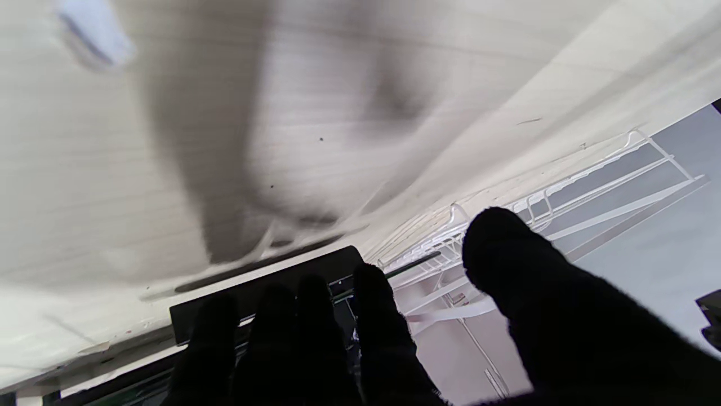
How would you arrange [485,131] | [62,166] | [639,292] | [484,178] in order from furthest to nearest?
[639,292] → [484,178] → [485,131] → [62,166]

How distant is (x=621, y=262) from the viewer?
840mm

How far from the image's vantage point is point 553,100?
0.496ft

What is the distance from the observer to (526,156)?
0.845 ft

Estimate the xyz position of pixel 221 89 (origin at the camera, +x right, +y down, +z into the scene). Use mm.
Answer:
(-23, -21, 56)

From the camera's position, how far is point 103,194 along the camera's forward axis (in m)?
0.069

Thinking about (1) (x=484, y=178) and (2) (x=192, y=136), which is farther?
(1) (x=484, y=178)

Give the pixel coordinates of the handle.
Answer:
(264,281)

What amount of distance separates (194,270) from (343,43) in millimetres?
130

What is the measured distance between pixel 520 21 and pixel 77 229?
123 mm

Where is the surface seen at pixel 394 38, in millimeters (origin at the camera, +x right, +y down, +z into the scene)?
(10, -34, 64)

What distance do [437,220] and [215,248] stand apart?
294mm

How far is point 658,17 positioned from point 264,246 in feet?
0.627

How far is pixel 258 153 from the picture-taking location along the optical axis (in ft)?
0.267

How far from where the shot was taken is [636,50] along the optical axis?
5.33 inches

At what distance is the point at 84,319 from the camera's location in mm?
141

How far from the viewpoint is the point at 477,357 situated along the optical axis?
2.312 feet

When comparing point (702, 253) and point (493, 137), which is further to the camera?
point (702, 253)
